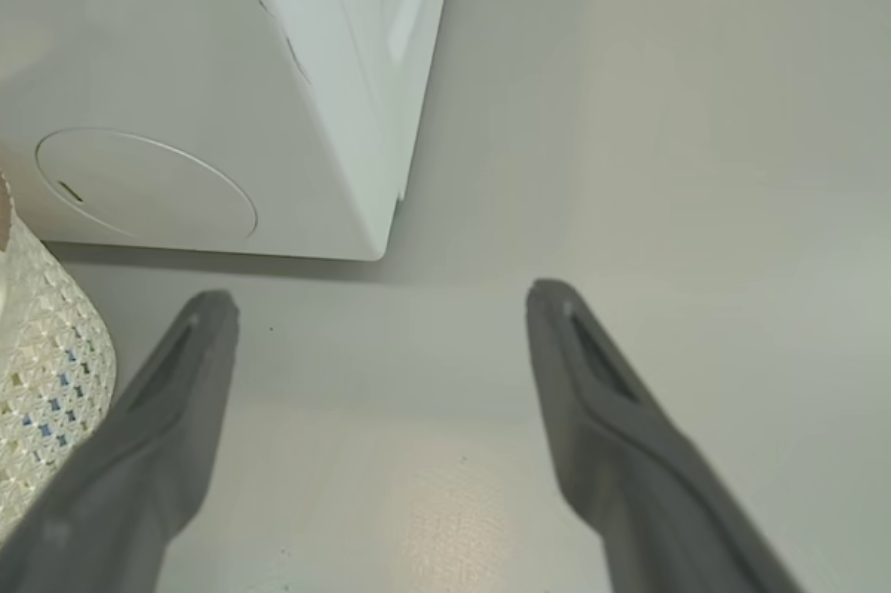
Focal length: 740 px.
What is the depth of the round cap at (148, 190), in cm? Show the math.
Real size: about 10.2 cm
Opposite edges: (38, 148), (251, 230)
Apparent size = sqrt((251 - 38)^2 + (230 - 148)^2) = 228 px
Depth = focal length * real size / apparent size = 740 * 10.2 / 228 = 33.1 cm
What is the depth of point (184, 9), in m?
0.233
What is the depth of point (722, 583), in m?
0.062
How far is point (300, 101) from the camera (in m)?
0.263
